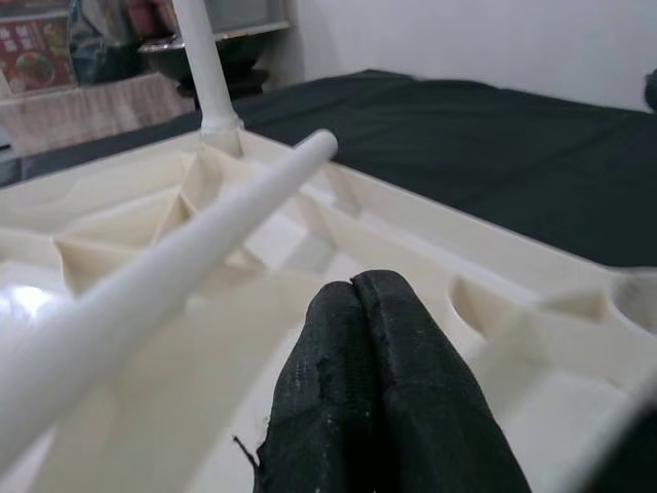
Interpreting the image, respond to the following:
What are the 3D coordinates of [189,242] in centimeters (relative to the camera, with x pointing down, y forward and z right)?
(-0.2, 21.7, -7.4)

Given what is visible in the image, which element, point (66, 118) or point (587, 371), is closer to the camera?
point (587, 371)

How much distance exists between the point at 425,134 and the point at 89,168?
0.378 m

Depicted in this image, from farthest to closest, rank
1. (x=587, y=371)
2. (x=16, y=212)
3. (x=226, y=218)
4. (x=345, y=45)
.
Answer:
(x=345, y=45)
(x=16, y=212)
(x=226, y=218)
(x=587, y=371)

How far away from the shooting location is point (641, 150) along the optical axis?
1.318 ft

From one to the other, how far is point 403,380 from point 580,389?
0.433ft

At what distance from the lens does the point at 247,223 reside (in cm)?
25.4

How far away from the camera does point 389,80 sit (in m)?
0.754

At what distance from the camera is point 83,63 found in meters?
1.095

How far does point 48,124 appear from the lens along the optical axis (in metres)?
1.101

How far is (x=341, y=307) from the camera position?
78 millimetres

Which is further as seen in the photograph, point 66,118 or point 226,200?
point 66,118

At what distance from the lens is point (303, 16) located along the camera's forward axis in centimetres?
96.5

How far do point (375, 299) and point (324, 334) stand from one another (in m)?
0.014

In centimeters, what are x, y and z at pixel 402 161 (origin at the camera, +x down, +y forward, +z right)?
(-8.9, 44.5, 7.6)

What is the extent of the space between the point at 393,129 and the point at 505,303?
0.402m

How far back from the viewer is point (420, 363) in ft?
0.211

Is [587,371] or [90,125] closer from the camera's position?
[587,371]

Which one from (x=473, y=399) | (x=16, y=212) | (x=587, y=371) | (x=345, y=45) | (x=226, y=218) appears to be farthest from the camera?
(x=345, y=45)

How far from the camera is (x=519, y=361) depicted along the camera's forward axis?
170 mm

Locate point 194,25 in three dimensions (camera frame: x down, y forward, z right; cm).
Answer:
(-23.9, 45.1, -14.9)

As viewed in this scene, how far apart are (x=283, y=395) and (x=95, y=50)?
132.0 cm

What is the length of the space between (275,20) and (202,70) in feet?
2.070
